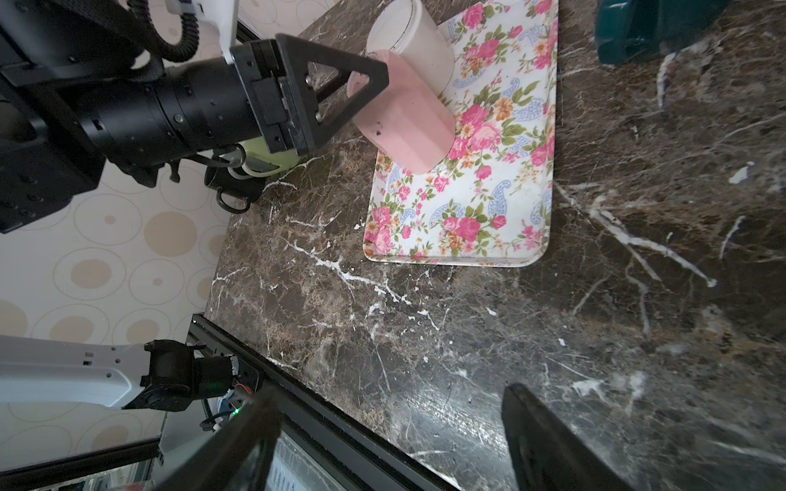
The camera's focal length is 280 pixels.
**How far left or right of the fingertips is the floral tray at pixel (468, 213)? Report lengths in cm. A rough figure will do. Format: JSON Positive means right.**
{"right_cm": 8}

**What's the approach distance from the fingertips to the floral tray? Report lengths in cm. A rough figure will do. Format: JSON**
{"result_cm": 20}

